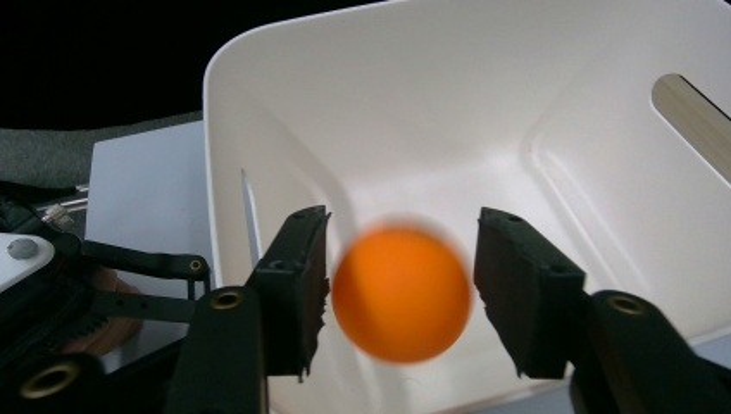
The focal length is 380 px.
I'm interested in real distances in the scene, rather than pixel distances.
Pixel 647,128 and pixel 126,338 are 35.9 centimetres apart.
Comparing how far pixel 647,128 and pixel 312,31 are from the camera, the nearer is pixel 312,31.
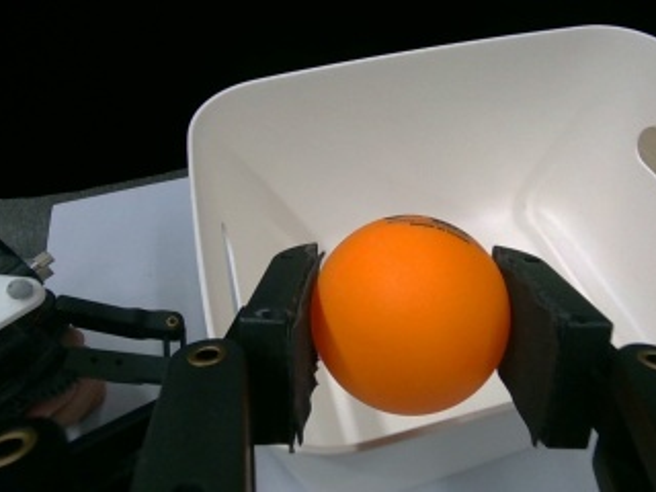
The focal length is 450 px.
The white plastic bin at pixel 583,132 and pixel 523,206 are 7.0 centimetres apart.
Comparing how far the white plastic bin at pixel 583,132 and pixel 523,206 are from the camera, the nearer is the white plastic bin at pixel 583,132.
